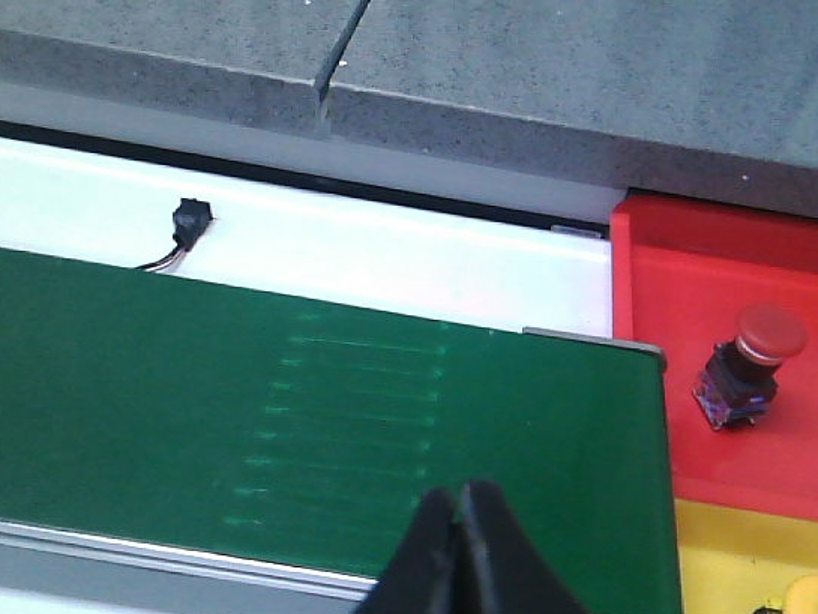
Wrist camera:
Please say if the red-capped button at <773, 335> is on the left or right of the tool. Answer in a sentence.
In the photo, the red-capped button at <773, 335> is found to the right of the gripper.
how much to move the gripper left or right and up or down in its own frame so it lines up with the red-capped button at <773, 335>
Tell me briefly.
Shift 16.8cm to the right and 6.3cm down.
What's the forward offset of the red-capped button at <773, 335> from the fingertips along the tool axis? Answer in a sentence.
Along where the gripper points, the separation between its tips and the red-capped button at <773, 335> is 26.6cm.
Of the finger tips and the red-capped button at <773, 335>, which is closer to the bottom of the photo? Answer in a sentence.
The finger tips are nearer the bottom of the photo than the red-capped button at <773, 335>.
